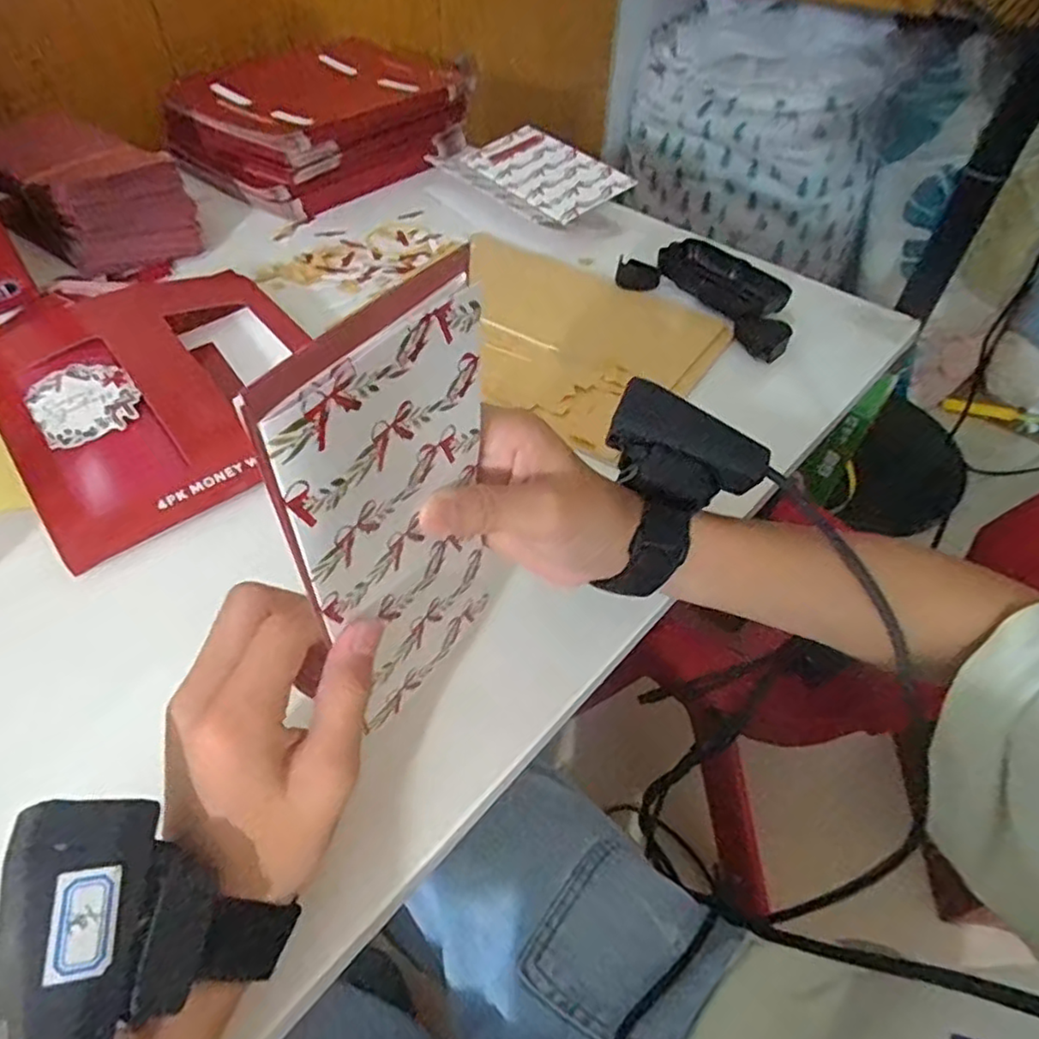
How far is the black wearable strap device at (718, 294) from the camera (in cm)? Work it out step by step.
Edge pixels: (619, 260), (786, 348)
Physical size ~ 15.6 cm
Apparent size = sqrt((786 - 619)**2 + (348 - 260)**2) = 189 px
Focal length ~ 650 px
Depth = focal length * physical size / apparent size = 650 * 15.6 / 189 = 53.7 cm
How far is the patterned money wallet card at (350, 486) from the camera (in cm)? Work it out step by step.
Edge pixels: (467, 245), (369, 727)
Physical size ~ 18.0 cm
Apparent size = sqrt((467 - 369)**2 + (727 - 245)**2) = 492 px
Depth = focal length * physical size / apparent size = 650 * 18.0 / 492 = 23.8 cm
